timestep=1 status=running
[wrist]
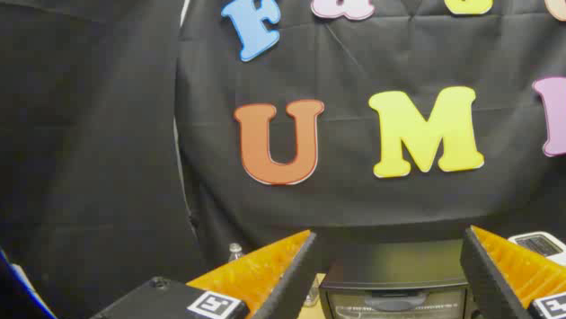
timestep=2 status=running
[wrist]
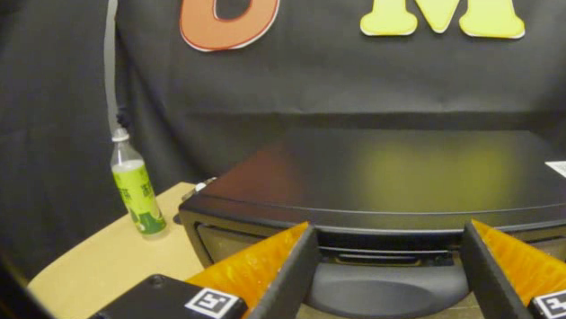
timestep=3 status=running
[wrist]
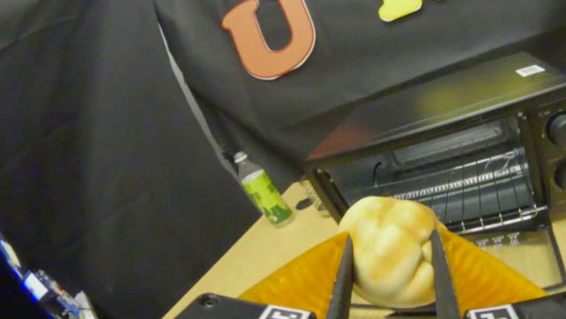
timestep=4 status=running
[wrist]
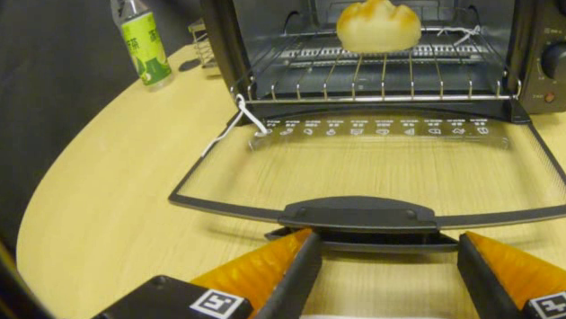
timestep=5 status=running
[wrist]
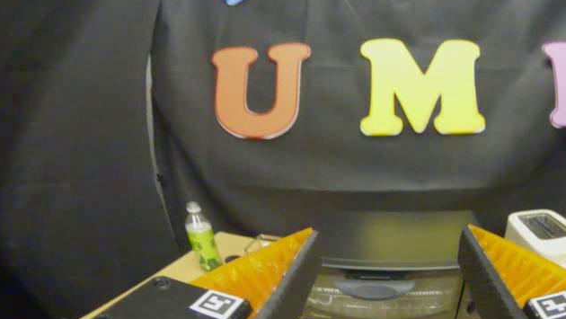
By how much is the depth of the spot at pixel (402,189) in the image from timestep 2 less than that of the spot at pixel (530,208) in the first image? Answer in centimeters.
49.0 cm
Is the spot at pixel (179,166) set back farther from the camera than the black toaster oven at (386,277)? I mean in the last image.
yes
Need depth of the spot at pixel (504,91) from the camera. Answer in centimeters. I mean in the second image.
42.3 cm
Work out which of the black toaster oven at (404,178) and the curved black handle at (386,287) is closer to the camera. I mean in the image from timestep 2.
the curved black handle
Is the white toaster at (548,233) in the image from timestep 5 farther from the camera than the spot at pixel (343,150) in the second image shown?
yes
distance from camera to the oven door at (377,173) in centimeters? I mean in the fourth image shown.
21.5 cm
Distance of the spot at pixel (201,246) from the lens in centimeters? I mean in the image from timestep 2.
20.7 cm
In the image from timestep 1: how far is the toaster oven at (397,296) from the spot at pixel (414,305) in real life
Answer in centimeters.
3.7 cm
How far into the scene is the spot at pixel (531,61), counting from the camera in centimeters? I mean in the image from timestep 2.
38.5 cm
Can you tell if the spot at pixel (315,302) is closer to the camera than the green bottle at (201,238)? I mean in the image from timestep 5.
yes
